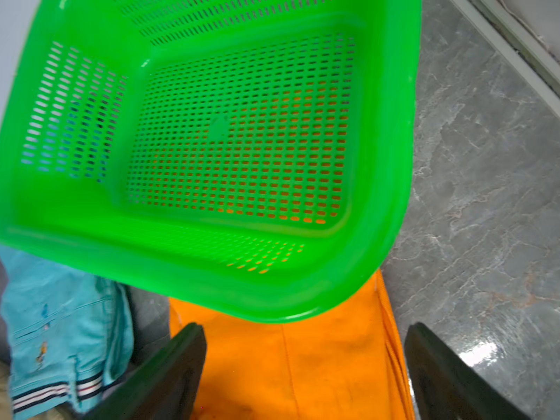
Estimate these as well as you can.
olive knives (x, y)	Not in this picture
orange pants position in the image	[292, 371]
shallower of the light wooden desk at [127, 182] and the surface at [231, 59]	No light wooden desk in this image
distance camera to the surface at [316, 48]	0.214 meters
